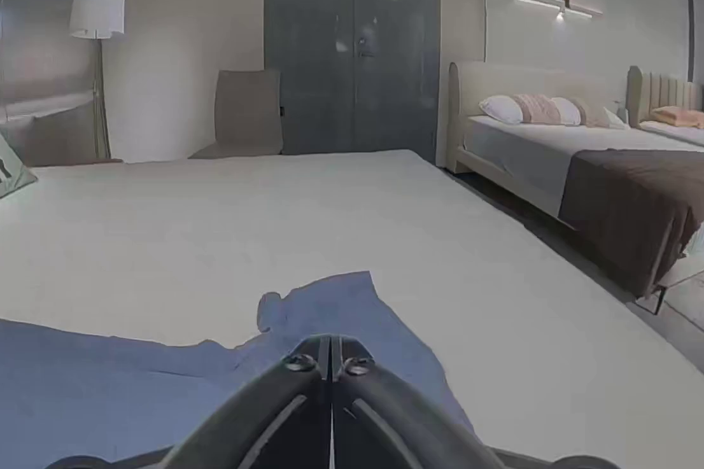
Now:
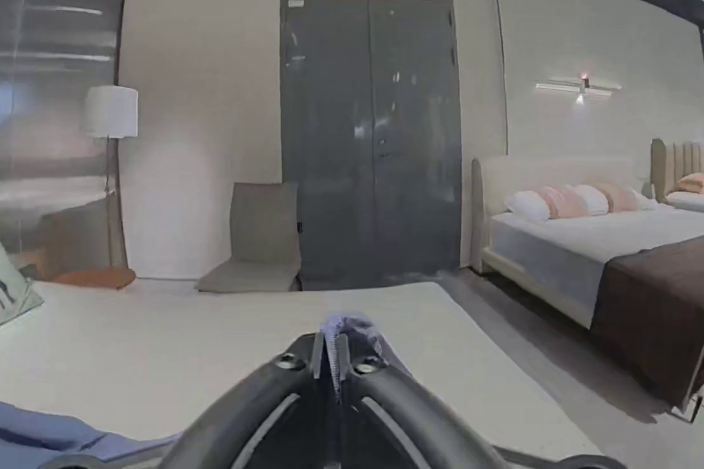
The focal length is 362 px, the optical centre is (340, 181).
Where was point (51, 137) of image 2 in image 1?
[39, 40]
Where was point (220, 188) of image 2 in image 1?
[203, 83]
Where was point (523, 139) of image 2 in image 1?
[501, 49]
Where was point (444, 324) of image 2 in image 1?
[419, 174]
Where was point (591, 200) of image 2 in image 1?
[565, 111]
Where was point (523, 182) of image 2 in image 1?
[499, 87]
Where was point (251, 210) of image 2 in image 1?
[236, 96]
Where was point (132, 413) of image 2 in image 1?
[131, 234]
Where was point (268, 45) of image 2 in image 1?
out of view
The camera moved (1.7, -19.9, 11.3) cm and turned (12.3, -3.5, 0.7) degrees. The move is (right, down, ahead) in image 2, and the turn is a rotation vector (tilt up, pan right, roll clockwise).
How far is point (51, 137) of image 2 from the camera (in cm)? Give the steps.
Same point in image 1: (39, 40)
Lens distortion: too large to triangulate
Estimated depth ≈ 175.8 cm
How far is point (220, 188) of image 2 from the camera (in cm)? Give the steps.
Same point in image 1: (203, 83)
Lens distortion: too large to triangulate
Estimated depth ≈ 272.6 cm
